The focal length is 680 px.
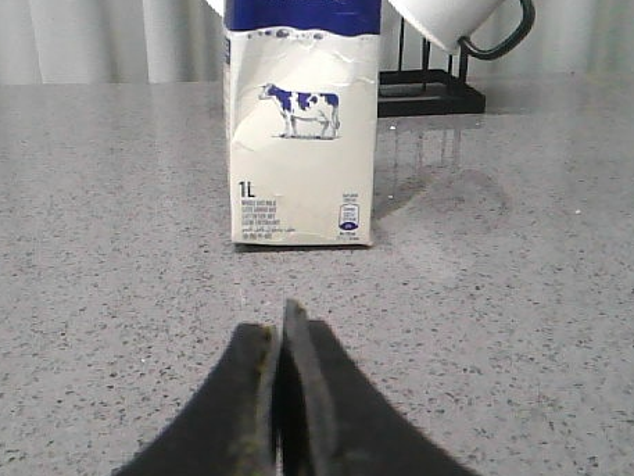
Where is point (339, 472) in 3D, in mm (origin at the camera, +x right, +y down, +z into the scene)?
(2, 24, 72)

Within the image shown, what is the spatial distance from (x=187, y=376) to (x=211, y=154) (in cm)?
27.6

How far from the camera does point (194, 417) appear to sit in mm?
84

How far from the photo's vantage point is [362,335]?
0.285 meters

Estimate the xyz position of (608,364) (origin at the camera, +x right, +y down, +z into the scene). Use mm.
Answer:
(110, 47, 268)

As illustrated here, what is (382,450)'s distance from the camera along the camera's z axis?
0.253ft

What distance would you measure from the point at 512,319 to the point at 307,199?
0.368 feet

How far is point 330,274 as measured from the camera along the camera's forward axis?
13.09 inches

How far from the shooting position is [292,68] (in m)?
0.316

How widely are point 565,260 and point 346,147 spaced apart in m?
0.122

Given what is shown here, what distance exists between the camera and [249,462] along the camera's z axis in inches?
2.89

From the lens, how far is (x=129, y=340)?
280 mm

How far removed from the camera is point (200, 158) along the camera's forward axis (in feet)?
1.639

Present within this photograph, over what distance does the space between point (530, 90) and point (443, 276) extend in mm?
412

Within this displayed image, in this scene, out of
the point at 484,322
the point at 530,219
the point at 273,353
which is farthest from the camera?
the point at 530,219

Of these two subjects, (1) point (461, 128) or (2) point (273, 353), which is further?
(1) point (461, 128)

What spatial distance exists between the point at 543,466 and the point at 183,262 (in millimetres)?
194

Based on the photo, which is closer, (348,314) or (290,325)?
(290,325)

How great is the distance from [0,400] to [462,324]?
18.4cm

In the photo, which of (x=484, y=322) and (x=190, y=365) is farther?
(x=484, y=322)

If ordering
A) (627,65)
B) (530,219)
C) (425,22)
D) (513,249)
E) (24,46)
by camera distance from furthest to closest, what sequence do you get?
(627,65), (24,46), (425,22), (530,219), (513,249)

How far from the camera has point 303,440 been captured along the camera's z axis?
91mm

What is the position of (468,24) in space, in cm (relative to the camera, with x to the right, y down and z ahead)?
(12.2, -17.3, 55.4)
